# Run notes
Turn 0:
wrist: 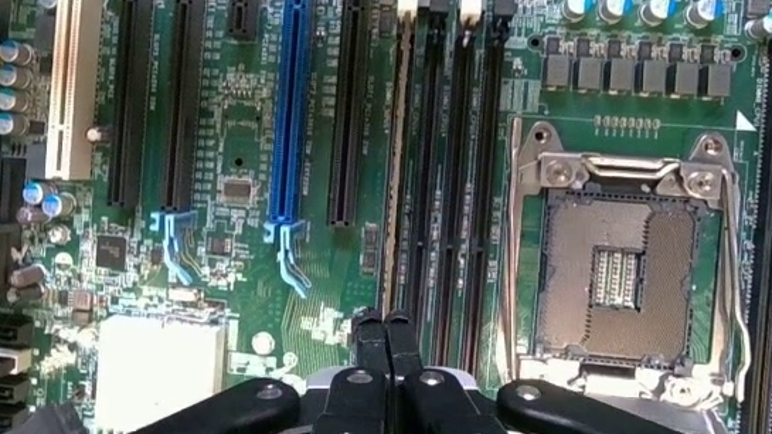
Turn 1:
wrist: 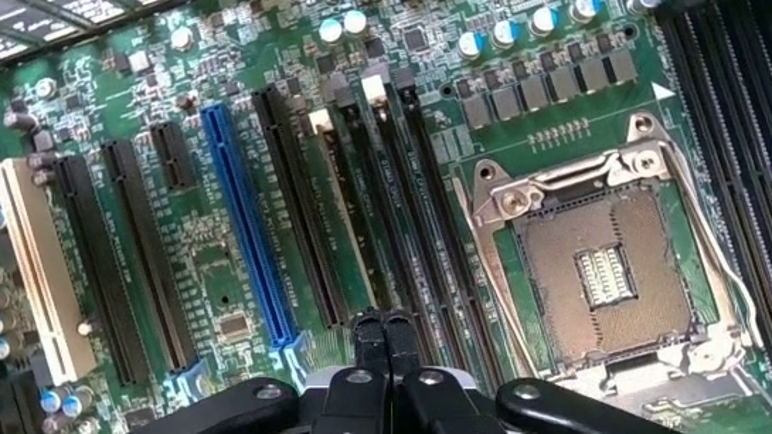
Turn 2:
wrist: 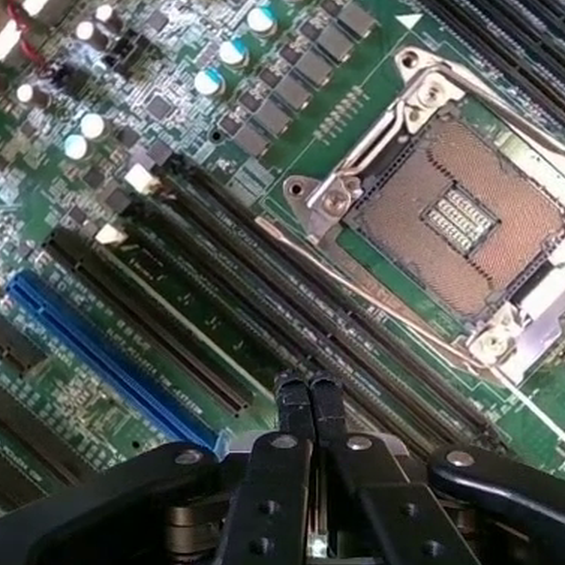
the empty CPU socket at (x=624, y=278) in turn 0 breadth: 0.048 m.
